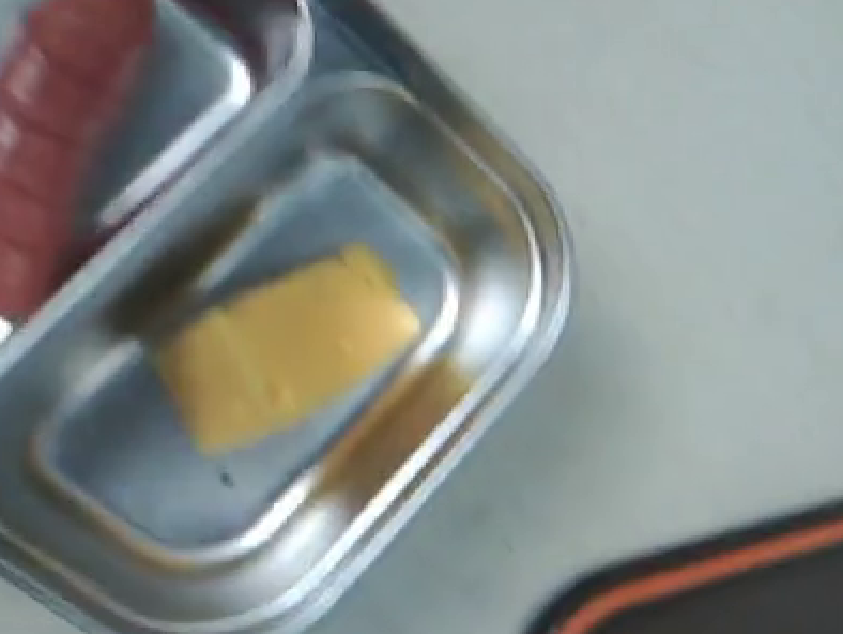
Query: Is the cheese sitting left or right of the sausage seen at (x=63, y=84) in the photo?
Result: right
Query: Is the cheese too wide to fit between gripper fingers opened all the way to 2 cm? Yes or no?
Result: yes
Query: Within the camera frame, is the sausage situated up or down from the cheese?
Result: up
